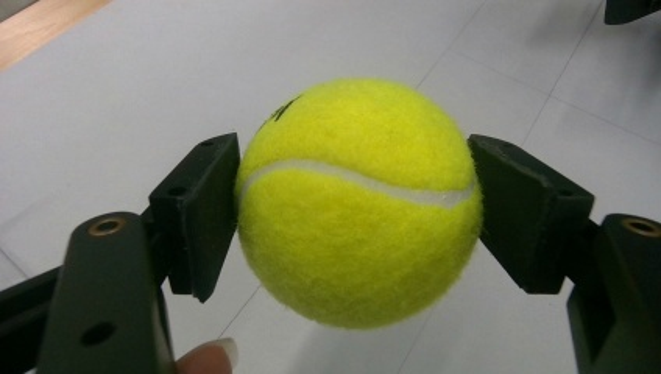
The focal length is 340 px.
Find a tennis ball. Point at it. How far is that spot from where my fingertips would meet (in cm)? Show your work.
Where the fingertips would meet: pixel (345, 172), depth: about 10.8 cm
Tennis ball: pixel (359, 201), depth: about 7.6 cm
Ahead = object depth - fingertip depth = 7.6 - 10.8 = -3.2 cm
Right of the fingertips: about 0.2 cm
Down from the fingertips: about 0.8 cm
Straight-line distance = sqrt(ahead^2 + right^2 + down^2) = sqrt((-3.2)^2 + 0.2^2 + 0.8^2) = 3.3 cm
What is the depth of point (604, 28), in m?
0.316
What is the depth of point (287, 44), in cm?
30.2
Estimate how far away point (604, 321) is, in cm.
6.7
